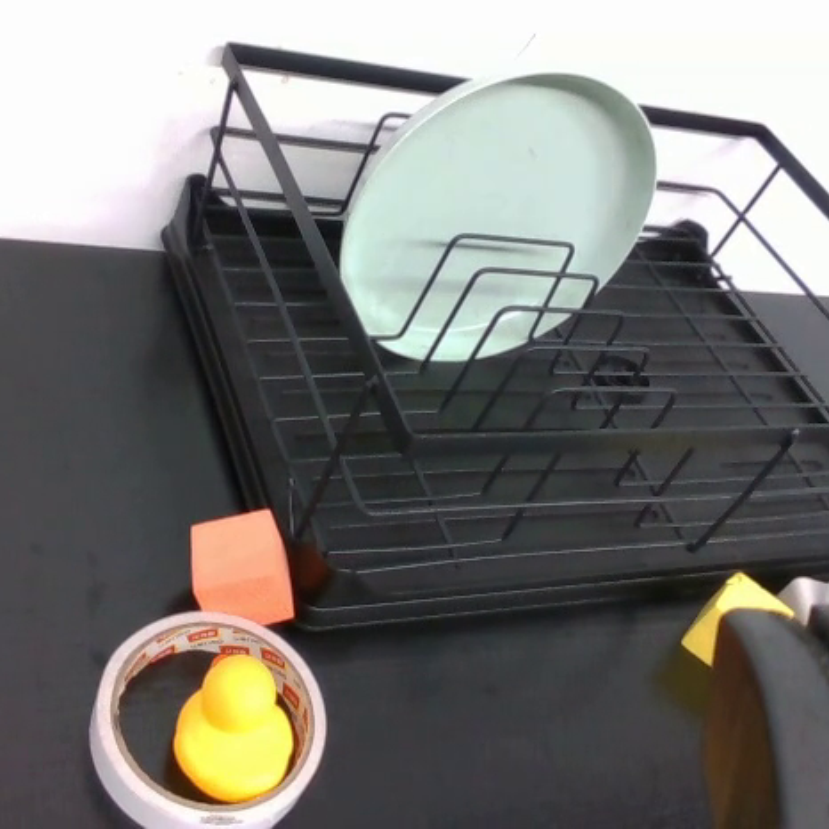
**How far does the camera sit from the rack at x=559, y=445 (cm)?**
Looks like 51.0 cm.

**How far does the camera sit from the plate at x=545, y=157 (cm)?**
Looks like 61.1 cm.

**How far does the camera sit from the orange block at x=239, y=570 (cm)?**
Looks like 48.0 cm.

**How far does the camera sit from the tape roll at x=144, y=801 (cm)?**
Looks like 40.5 cm.

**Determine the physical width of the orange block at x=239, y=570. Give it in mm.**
roughly 43 mm

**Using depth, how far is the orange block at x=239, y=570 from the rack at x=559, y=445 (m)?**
Just about 0.161 m.

